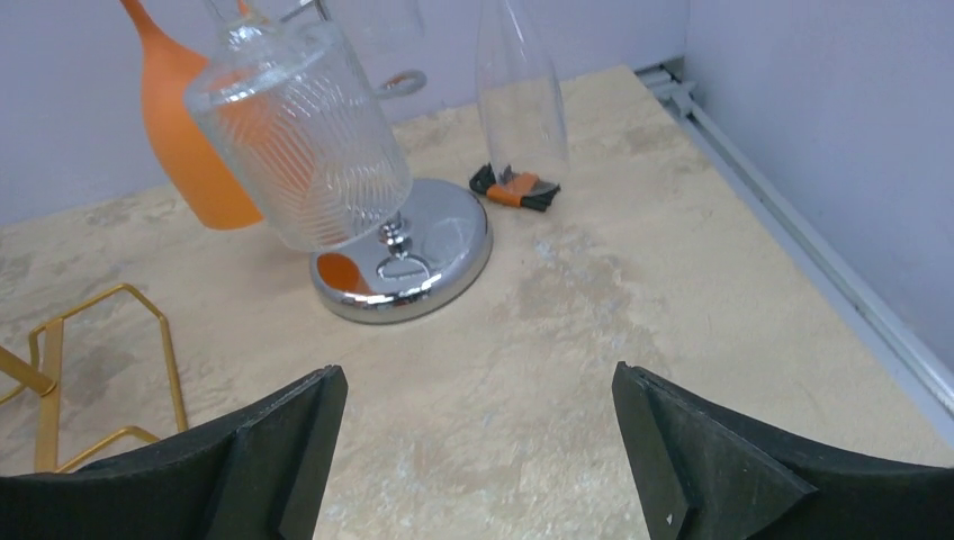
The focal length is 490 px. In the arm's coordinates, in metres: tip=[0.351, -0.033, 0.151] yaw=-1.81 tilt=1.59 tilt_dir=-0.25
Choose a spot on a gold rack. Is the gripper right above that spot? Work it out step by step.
Gold rack: pixel (37, 376)
Spot straight below the gripper: (538, 514)
Error right in the picture ≈ -0.293 m
Error up in the picture ≈ 0.081 m
Picture right, in the arm's axes = (cos(yaw), sin(yaw)) = (cos(-1.81), sin(-1.81)) = (-0.237, -0.972)
Picture up, in the arm's axes = (-sin(yaw), cos(yaw)) = (0.972, -0.237)
Move = error right * picture right + error up * picture up = -0.293 * (-0.237, -0.972) + 0.081 * (0.972, -0.237) = (0.148, 0.266) m
New position = tip + move = (0.351, -0.033) + (0.148, 0.266) = (0.499, 0.233) m
Distance to move = sqrt(0.148^2 + 0.266^2) = 0.304 m
Lined up (within 0.02 m)? 0.304 >= 0.02, so no
